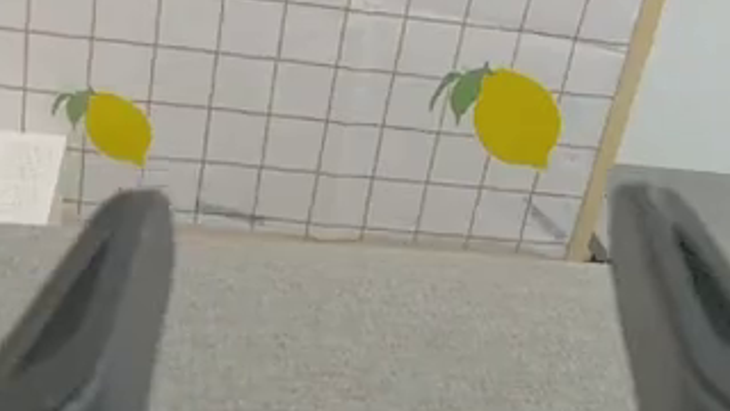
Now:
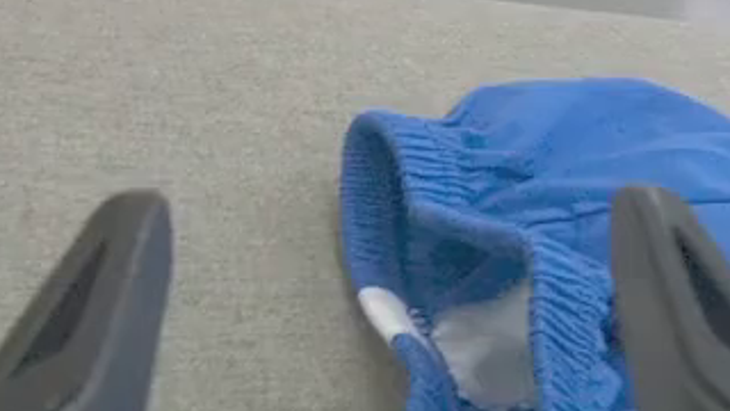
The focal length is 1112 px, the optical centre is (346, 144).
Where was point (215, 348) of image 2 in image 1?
out of view
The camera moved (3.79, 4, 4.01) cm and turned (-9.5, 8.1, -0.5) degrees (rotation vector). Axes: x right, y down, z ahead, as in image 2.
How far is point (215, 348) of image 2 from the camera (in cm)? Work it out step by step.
In image 1: out of view, so can't triangulate
Depth ≈ 24.1 cm
